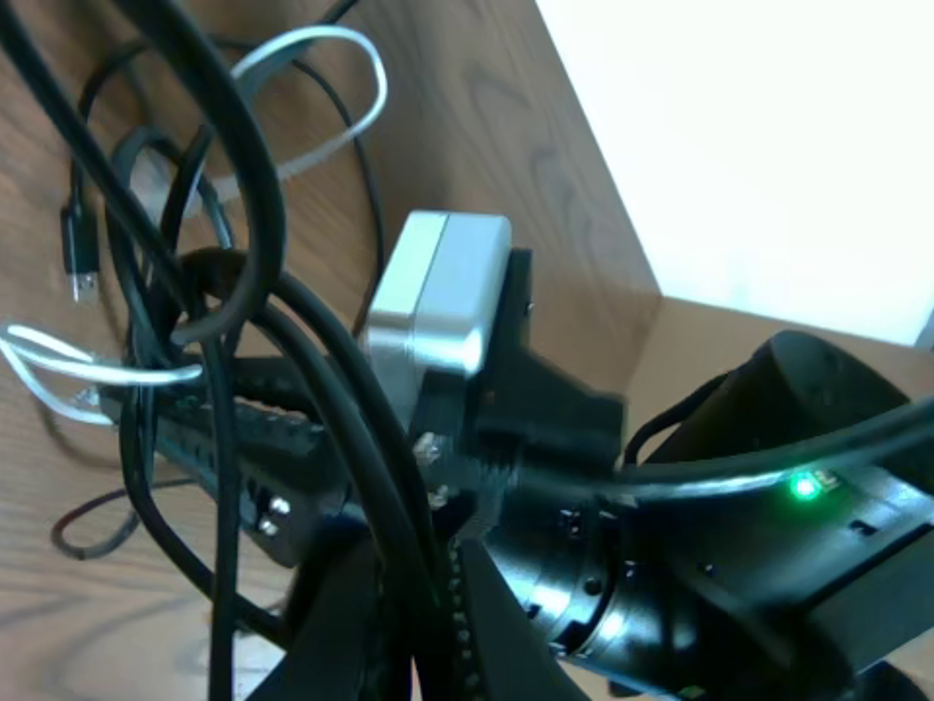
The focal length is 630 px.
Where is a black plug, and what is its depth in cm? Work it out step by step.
Position in the image: (80, 250)
Endpoints: (77, 199), (84, 300)
Size in pixels = sqrt((84 - 77)**2 + (300 - 199)**2) = 101 px
True size ~ 4.8 cm
Distance from the camera = focal length * true size / size in pixels = 630 * 4.8 / 101 = 29.9 cm
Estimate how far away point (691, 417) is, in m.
0.178
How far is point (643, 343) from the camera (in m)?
1.056
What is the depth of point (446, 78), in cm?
47.3
